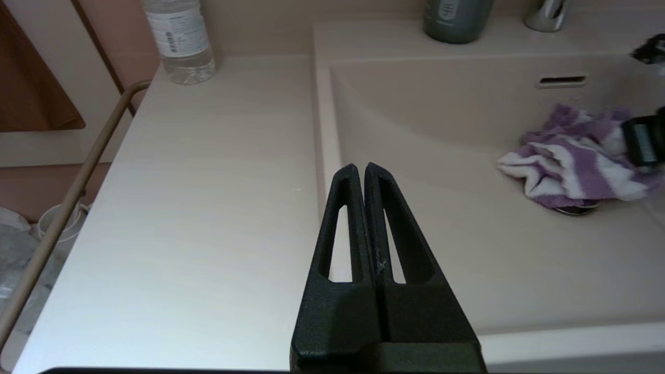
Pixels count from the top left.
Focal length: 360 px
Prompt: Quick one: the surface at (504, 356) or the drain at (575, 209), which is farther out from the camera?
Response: The drain at (575, 209)

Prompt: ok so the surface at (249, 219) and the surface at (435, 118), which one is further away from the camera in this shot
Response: The surface at (435, 118)

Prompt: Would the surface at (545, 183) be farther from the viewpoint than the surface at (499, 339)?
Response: Yes

